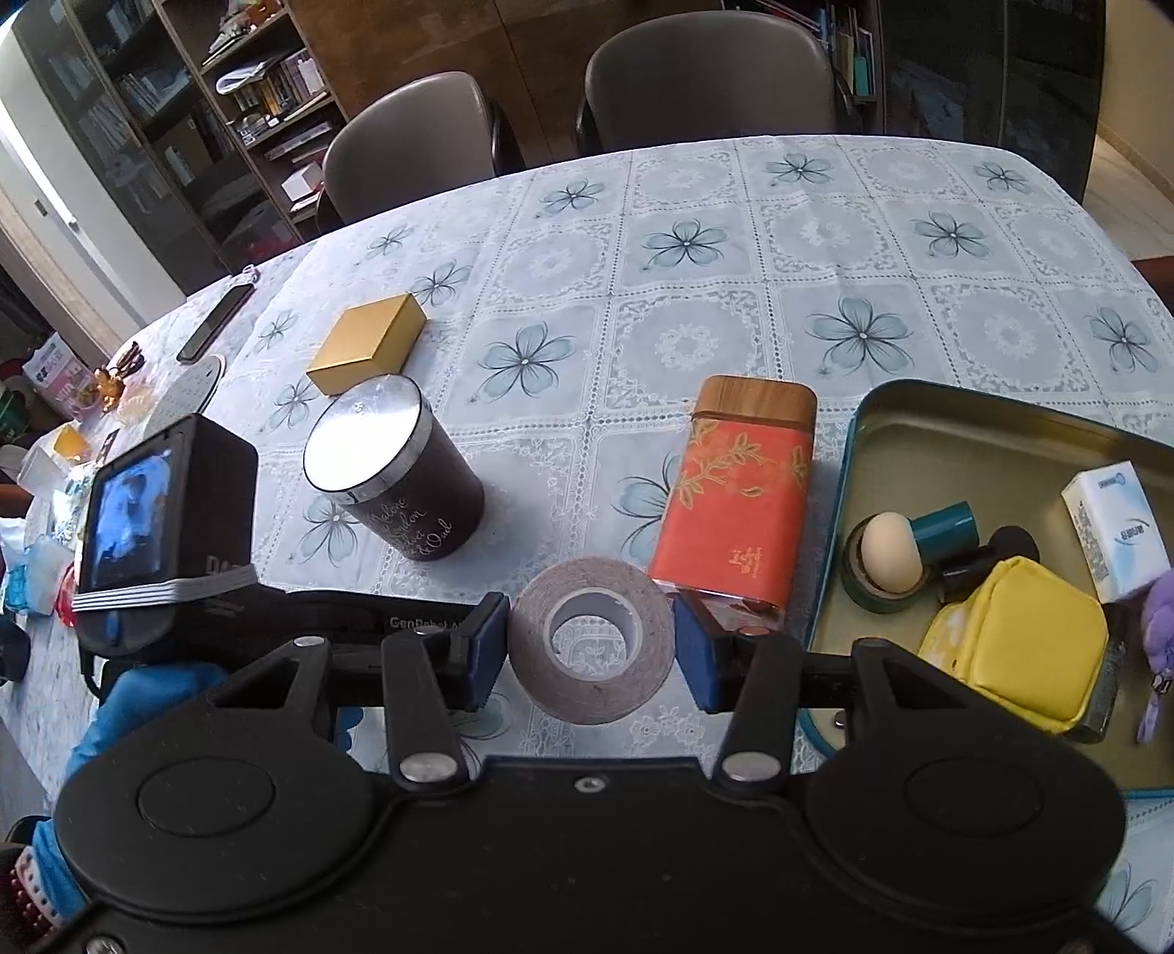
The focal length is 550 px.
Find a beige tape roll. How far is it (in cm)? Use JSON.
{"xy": [613, 591], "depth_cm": 13.2}
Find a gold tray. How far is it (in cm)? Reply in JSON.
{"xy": [927, 445], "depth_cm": 27.8}
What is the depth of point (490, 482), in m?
0.355
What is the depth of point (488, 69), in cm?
122.7
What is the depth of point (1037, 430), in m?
0.245
